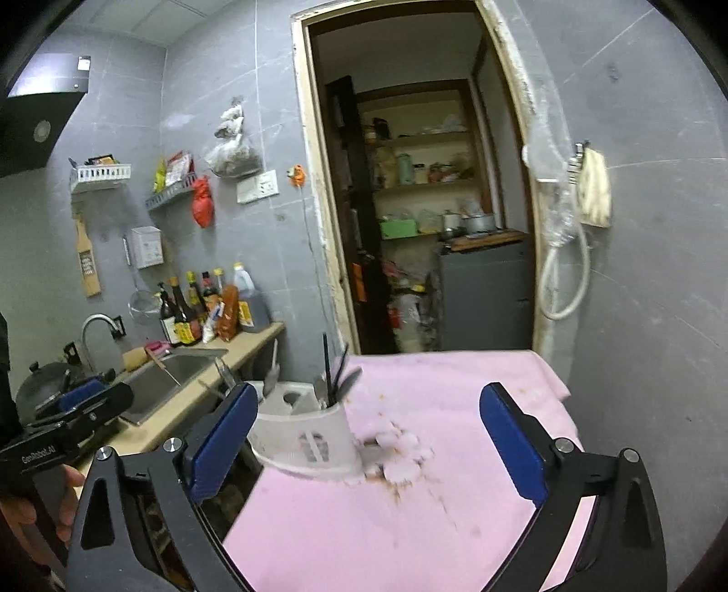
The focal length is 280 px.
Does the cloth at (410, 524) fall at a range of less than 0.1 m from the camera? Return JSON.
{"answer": false}
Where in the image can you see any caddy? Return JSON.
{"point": [310, 437]}
